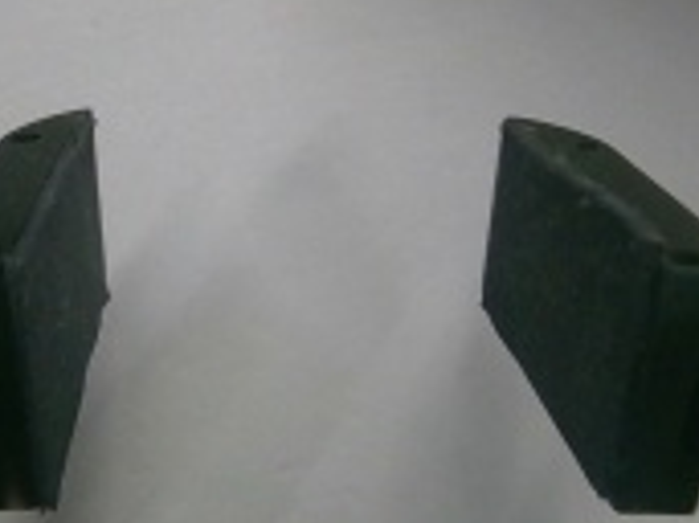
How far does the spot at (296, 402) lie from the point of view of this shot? 12.1 cm.
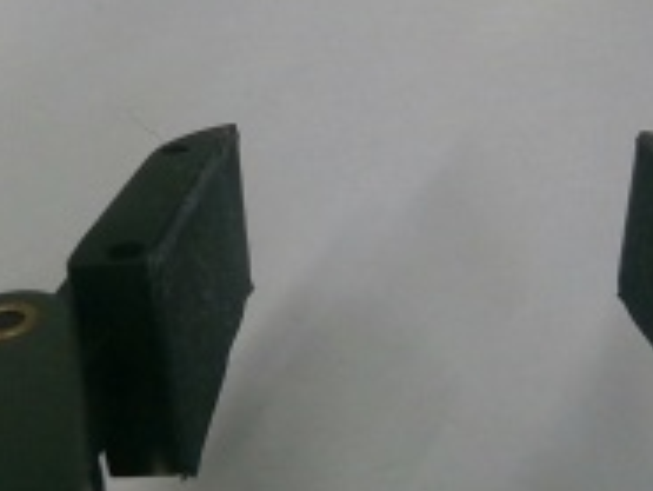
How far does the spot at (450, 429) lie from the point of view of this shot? 12.4 cm.
